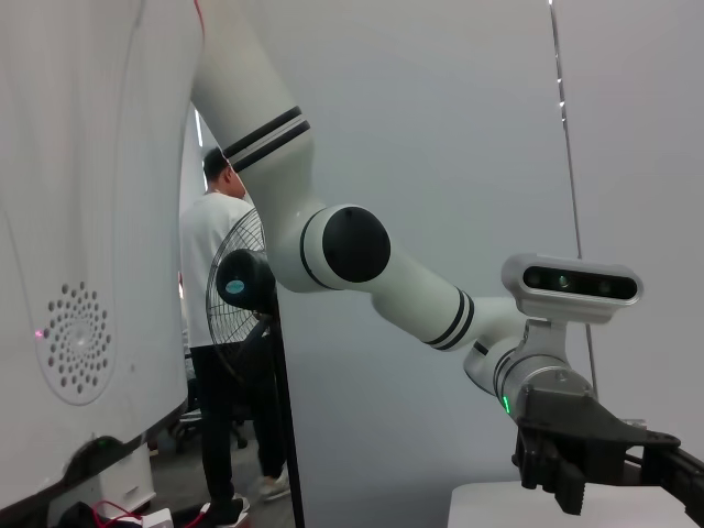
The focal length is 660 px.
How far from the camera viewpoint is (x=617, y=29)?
0.80 m

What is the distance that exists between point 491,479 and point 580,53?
549 millimetres

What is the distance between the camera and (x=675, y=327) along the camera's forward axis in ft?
2.67

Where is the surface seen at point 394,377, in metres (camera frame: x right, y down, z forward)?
(0.047, 0.151, 0.894)

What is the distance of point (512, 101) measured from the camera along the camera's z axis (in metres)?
0.83

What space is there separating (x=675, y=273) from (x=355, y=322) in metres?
0.40

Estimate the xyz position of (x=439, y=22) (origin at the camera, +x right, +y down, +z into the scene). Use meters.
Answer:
(0.100, -0.305, 0.840)

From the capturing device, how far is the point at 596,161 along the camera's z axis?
813 millimetres

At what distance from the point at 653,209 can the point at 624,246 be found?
2.18 inches

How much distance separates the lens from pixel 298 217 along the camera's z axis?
54.0 centimetres

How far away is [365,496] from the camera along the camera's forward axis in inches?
35.91

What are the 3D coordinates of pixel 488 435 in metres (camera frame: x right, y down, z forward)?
(0.170, 0.223, 0.878)

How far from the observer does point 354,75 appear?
86.5 centimetres

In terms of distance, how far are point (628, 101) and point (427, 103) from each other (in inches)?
9.44

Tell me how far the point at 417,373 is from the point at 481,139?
0.32 m

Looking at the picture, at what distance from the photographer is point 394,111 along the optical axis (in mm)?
859

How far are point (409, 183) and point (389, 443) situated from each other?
1.150ft

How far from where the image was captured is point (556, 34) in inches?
32.16
